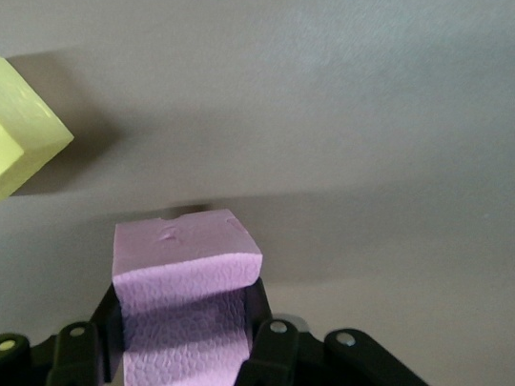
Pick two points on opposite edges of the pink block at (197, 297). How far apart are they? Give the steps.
Real size ≈ 4.7 cm
Edge pixels: (118, 297), (243, 297)
Size in the image = 243 - 118 = 125 px
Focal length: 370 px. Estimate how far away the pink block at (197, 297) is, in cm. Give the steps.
Distance from the camera = focal length · real size / size in the image = 370 · 4.7 / 125 = 13.9 cm
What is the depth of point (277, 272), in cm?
23.5
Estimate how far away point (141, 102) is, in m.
0.219
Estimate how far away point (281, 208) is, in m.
0.228
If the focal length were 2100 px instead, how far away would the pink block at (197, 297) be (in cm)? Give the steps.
Distance from the camera = focal length · real size / size in the image = 2100 · 4.7 / 125 = 79.0 cm
